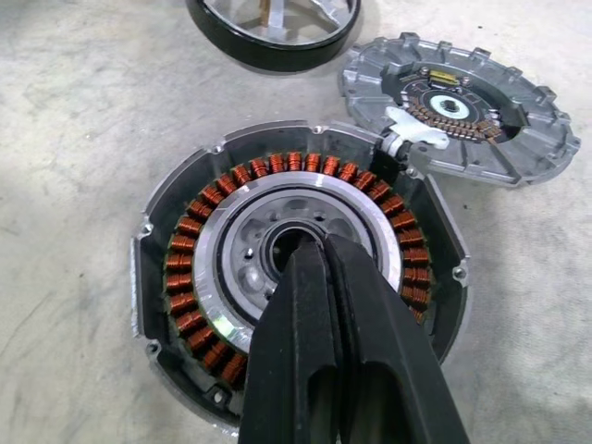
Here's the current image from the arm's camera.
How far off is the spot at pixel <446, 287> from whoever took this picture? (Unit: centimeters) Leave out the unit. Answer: 11.2
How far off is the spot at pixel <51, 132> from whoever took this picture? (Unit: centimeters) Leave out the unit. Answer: 15.3
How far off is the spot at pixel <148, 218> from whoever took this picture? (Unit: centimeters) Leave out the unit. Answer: 12.2
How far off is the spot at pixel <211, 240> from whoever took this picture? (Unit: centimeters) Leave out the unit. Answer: 11.2
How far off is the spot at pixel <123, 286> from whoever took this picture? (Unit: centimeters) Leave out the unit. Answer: 12.1
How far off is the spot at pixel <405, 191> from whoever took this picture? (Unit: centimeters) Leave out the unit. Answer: 12.5
